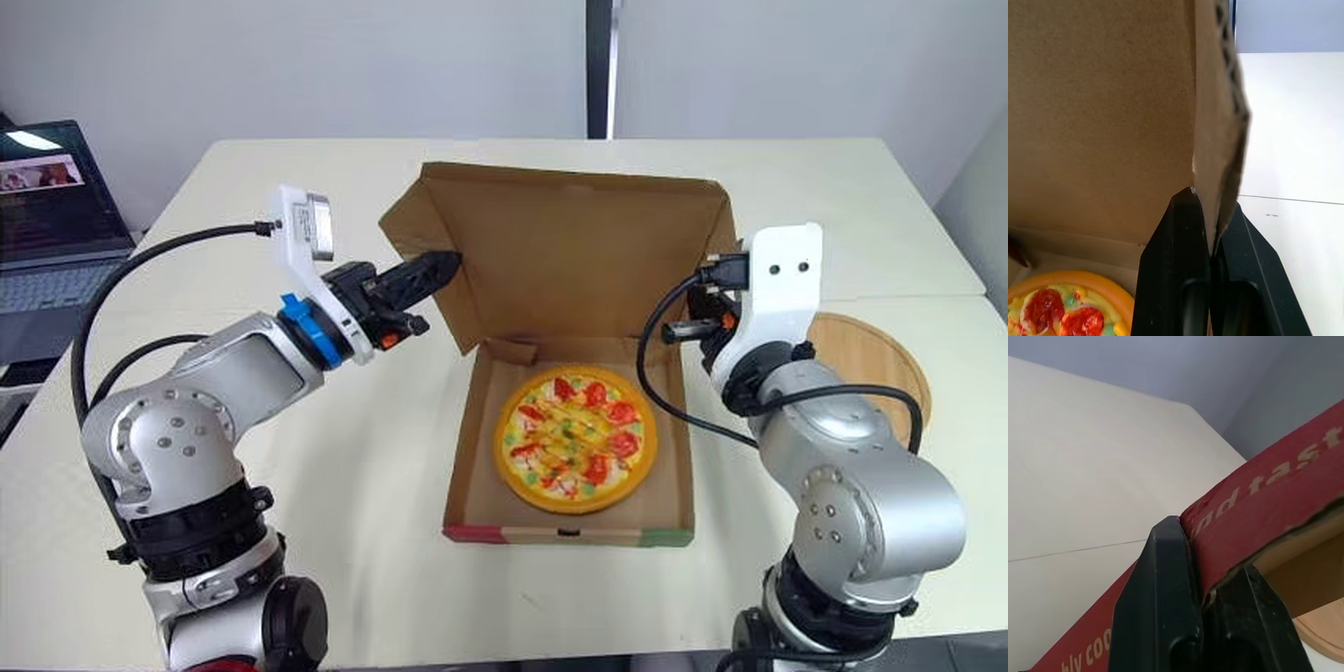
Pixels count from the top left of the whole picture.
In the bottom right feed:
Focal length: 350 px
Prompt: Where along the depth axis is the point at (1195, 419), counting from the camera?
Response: I'd estimate 84.1 cm.

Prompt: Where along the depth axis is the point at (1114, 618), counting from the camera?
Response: I'd estimate 6.4 cm.

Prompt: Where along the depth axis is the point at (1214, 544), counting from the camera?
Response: I'd estimate 7.0 cm.

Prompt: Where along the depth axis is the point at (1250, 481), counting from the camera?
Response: I'd estimate 7.2 cm.

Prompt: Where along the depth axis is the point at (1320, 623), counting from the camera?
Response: I'd estimate 42.6 cm.

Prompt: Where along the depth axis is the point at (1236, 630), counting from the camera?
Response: I'd estimate 6.0 cm.

